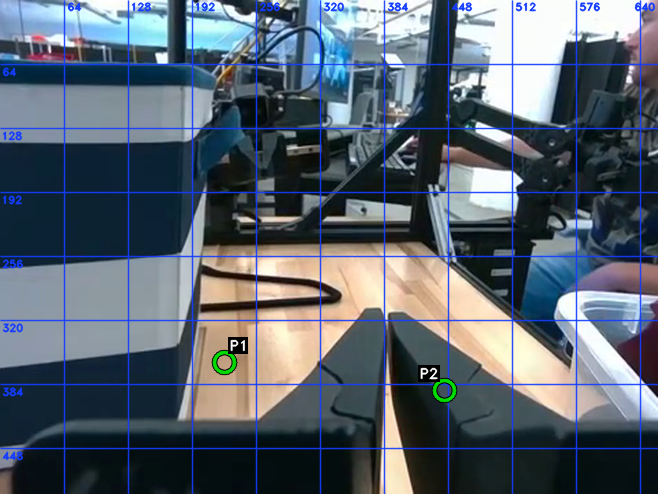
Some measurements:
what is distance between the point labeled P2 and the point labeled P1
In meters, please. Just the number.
0.312
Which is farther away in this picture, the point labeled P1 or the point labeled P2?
point labeled P1
